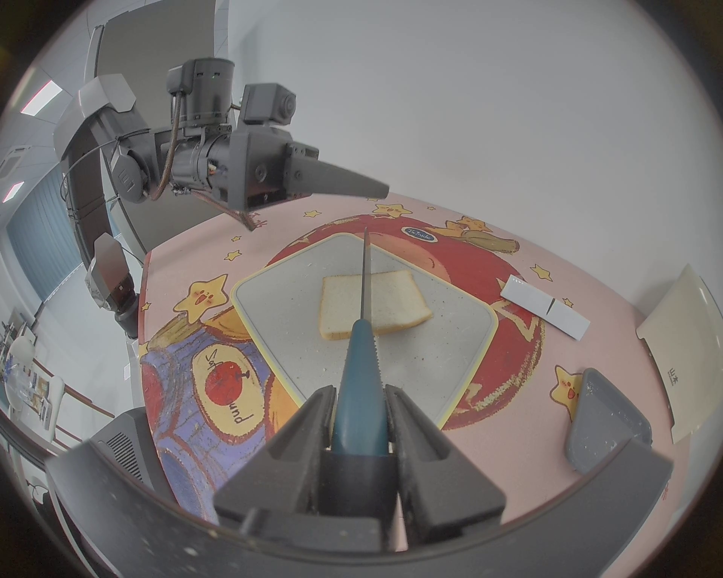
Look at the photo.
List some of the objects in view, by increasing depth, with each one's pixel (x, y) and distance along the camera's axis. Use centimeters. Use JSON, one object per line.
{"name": "gray plastic tray", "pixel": [435, 361], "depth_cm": 15.7}
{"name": "bread slice", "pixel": [398, 304], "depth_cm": 18.8}
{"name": "white rectangular block", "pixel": [516, 290], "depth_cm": 19.8}

